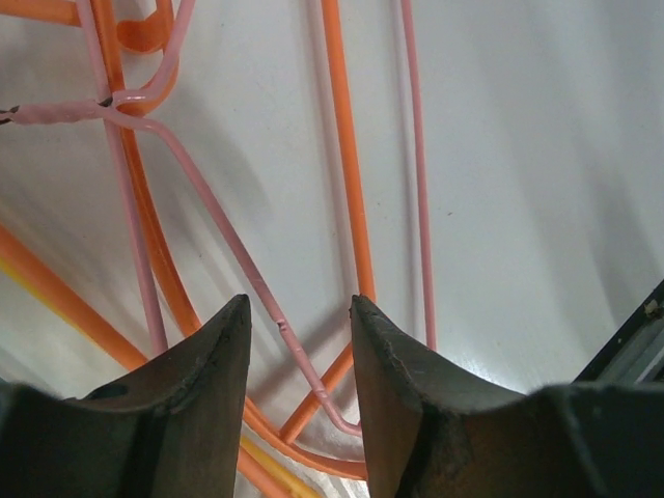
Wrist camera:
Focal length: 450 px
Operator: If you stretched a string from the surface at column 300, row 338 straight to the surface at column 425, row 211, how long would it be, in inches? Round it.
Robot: roughly 3 in
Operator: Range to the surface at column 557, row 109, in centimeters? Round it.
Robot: roughly 26 cm
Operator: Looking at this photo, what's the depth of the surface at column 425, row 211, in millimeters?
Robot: roughly 216 mm
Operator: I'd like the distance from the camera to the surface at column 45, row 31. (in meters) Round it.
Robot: roughly 0.14 m
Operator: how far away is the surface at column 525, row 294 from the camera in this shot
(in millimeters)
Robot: roughly 254 mm
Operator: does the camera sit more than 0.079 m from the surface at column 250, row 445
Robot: yes
